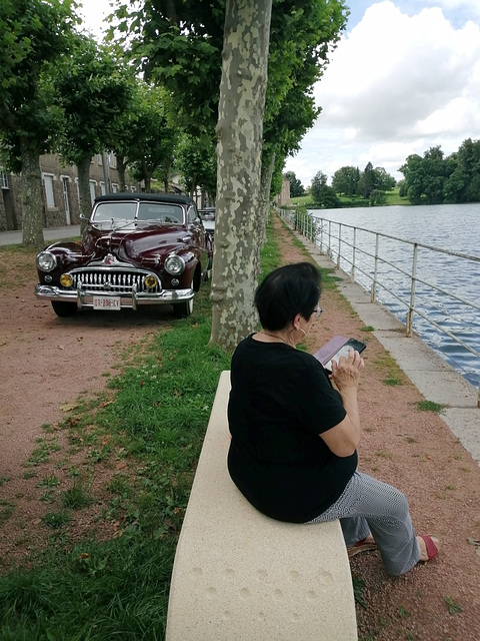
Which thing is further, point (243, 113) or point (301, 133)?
point (301, 133)

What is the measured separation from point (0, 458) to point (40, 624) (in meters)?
1.77

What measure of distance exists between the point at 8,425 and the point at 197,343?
8.13 ft

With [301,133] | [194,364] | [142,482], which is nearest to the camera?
[142,482]

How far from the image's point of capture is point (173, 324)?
24.4ft

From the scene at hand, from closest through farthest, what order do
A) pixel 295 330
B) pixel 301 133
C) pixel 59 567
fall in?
1. pixel 295 330
2. pixel 59 567
3. pixel 301 133

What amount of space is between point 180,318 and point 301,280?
5891 millimetres

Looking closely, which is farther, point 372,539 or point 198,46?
point 198,46

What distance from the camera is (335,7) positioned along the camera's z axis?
1120 centimetres

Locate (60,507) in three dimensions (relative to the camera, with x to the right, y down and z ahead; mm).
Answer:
(-1069, 1111, 3002)

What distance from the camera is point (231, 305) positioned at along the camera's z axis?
18.8ft

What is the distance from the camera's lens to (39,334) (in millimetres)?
6902

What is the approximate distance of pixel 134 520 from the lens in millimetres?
2879

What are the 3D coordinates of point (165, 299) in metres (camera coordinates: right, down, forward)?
(-1.03, -0.28, 6.97)

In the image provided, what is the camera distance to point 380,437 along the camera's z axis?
3.93 meters

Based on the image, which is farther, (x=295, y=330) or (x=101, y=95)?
(x=101, y=95)

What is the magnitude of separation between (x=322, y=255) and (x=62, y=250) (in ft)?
41.0

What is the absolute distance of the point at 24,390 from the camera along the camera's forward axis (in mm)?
4840

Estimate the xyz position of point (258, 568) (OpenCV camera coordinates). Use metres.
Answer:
(0.06, 0.86, 1.74)

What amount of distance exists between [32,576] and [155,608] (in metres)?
0.62

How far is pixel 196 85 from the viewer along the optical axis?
744 centimetres

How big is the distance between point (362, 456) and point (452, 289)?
33.8 feet

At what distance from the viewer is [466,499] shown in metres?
3.07
